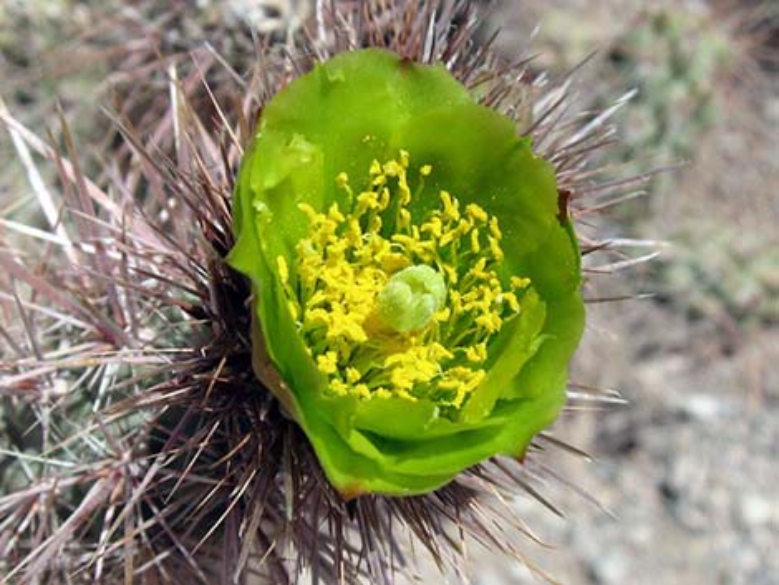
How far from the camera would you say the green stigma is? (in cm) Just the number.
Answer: 19.0
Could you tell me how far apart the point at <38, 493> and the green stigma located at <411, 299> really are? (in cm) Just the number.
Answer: 5.3
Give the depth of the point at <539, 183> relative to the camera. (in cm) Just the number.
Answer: 19.3
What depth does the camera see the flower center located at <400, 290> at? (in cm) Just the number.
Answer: 19.0
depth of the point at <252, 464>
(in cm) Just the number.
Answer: 19.1
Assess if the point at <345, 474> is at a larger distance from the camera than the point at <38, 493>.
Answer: no
